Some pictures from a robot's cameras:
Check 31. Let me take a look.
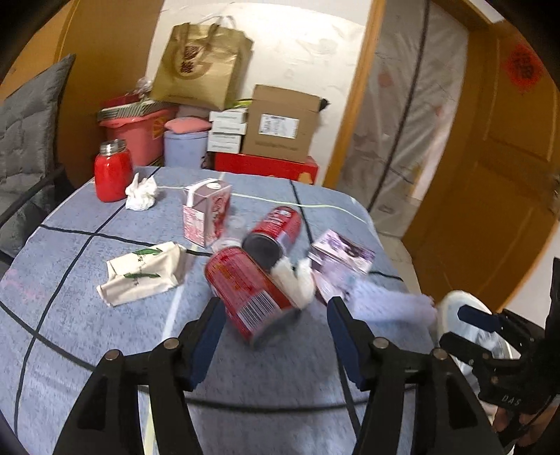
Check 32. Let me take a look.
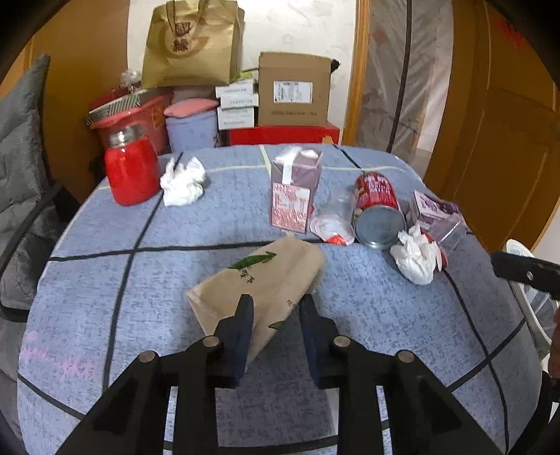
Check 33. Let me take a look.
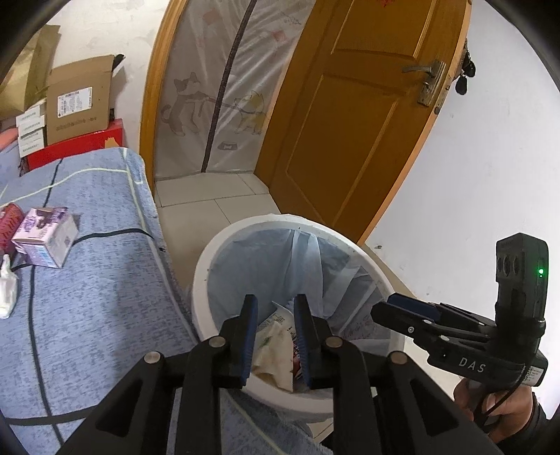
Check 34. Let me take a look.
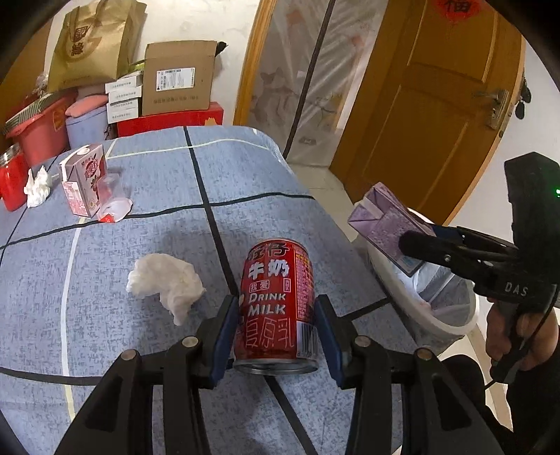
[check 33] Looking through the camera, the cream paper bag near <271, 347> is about 0.24 meters away.
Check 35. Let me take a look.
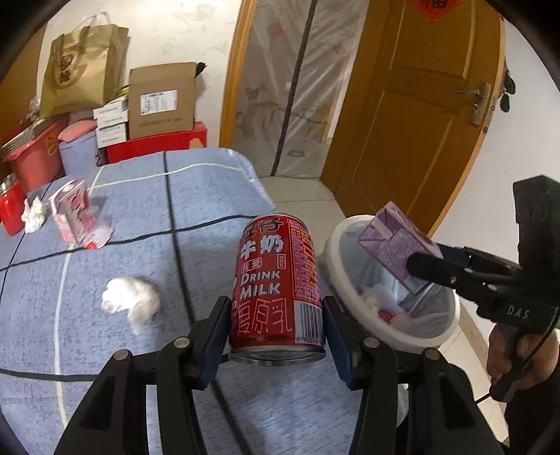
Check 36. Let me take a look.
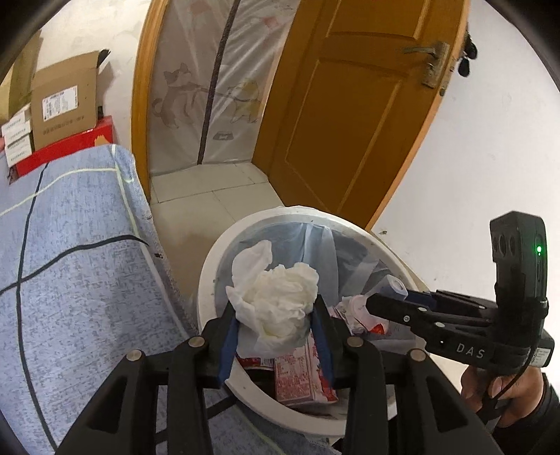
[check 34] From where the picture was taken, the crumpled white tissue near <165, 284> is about 0.12 meters away.
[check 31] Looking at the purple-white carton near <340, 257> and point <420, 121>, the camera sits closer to the purple-white carton near <340, 257>.
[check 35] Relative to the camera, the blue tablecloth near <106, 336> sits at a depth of 0.14 meters.
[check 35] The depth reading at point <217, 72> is 0.66 meters.
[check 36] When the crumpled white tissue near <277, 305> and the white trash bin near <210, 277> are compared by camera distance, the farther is the white trash bin.
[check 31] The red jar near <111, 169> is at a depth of 0.27 meters.
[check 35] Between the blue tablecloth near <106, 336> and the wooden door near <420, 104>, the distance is 1.12 meters.
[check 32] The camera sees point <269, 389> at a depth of 0.11 meters.
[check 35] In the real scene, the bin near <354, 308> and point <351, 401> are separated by 0.10 meters, point to point.
